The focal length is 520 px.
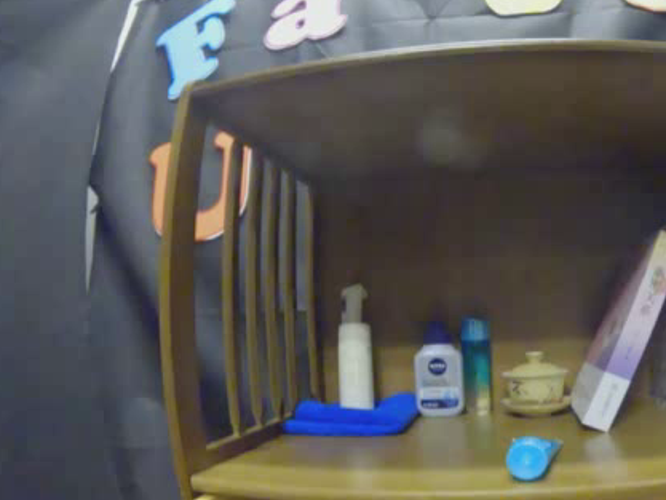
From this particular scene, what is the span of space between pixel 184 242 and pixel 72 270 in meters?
0.884

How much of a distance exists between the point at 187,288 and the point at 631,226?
607mm

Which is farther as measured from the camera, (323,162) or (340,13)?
(340,13)

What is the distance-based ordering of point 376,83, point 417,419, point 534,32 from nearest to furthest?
point 376,83, point 417,419, point 534,32

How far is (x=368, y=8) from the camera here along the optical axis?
3.755 ft

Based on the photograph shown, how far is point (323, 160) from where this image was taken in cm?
65.4

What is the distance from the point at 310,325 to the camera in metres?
0.722

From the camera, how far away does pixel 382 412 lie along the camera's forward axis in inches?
23.28

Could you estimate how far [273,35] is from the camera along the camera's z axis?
121.3 centimetres

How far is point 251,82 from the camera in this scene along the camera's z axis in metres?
0.457

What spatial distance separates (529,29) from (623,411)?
95.4 cm

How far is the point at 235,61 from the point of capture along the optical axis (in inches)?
48.66

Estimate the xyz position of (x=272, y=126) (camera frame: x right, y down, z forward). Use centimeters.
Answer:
(-7.2, -15.1, 54.1)

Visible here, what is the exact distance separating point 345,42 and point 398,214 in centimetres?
63.6

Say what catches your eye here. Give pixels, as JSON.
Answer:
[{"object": "countertop", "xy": [409, 472]}]

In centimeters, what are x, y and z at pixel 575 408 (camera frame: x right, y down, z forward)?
(28.4, 21.7, 53.8)

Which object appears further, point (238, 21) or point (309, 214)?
point (238, 21)

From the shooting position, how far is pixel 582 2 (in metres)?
0.987
